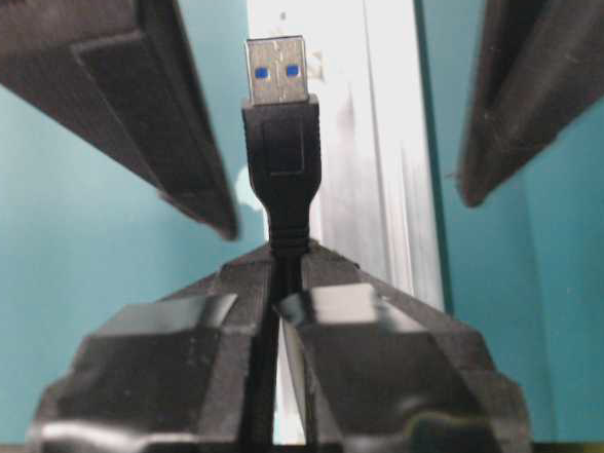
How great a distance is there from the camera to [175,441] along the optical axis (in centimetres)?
7.7

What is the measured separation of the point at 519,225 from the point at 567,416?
0.241 ft

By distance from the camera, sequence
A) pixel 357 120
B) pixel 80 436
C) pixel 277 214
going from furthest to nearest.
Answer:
pixel 357 120 > pixel 277 214 > pixel 80 436

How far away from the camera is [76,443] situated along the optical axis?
0.253ft

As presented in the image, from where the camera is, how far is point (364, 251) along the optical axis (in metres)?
0.237

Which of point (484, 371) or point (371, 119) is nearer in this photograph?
point (484, 371)

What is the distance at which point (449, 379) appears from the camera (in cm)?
7.9

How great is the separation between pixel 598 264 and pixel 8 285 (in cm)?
22.4

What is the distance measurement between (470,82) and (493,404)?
0.205m

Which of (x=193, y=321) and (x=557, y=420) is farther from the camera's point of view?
(x=557, y=420)

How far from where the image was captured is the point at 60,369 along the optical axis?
25.0 cm

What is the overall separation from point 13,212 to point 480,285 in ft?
0.591

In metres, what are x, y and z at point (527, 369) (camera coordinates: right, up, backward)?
(0.085, -0.054, -0.251)

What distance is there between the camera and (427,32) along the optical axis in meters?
0.263

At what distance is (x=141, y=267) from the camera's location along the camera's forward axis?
0.254 meters

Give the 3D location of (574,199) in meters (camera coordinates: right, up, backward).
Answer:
(0.105, 0.010, -0.257)

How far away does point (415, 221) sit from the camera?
0.239m

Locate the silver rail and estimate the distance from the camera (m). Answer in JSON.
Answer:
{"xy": [355, 129], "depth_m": 0.241}

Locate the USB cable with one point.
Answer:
(280, 172)
